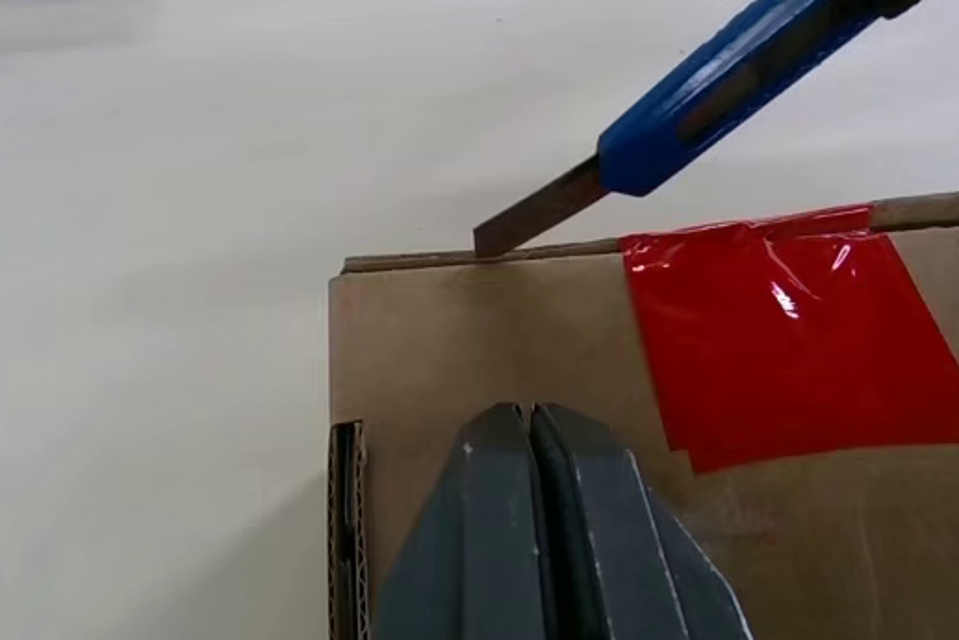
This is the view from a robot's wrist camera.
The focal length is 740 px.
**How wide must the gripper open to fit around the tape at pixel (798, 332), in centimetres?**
4.6 cm or so.

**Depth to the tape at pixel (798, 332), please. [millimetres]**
Looks like 116 mm.

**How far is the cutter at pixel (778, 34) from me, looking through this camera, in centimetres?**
About 10.0 cm.

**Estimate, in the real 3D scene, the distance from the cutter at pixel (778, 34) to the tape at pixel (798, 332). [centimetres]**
approx 4.4 cm

